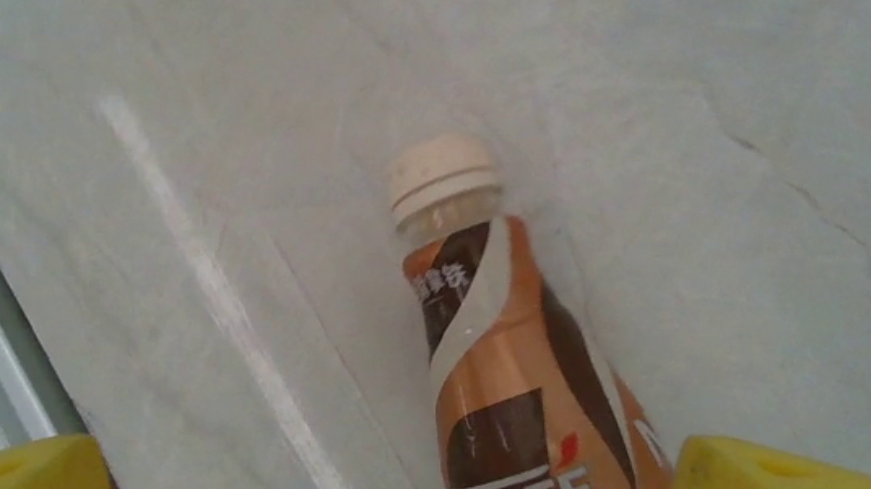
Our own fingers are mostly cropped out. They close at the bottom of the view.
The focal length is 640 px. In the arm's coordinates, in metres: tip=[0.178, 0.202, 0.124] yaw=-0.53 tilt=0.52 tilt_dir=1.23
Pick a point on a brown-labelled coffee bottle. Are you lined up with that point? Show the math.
Brown-labelled coffee bottle: pixel (528, 441)
Where the gripper would land: (421, 376)
Gap right in the image ~ 0.027 m
Gap up in the image ~ -0.012 m
Image right, in the arm's axes = (cos(yaw), sin(yaw)) = (cos(-0.53), sin(-0.53)) = (0.863, -0.506)
Image up, in the arm's axes = (-sin(yaw), cos(yaw)) = (0.506, 0.863)
Move = gap right * image right + gap up * image up = 0.027 * (0.863, -0.506) + (-0.012) * (0.506, 0.863) = (0.017, -0.024) m
Target = tip + move = (0.178, 0.202) + (0.017, -0.024) = (0.195, 0.178) m
Distance to move = sqrt(0.017**2 + (-0.024)**2) = 0.029 m
Lined up (within 0.02 m)? 0.029 >= 0.02, so no
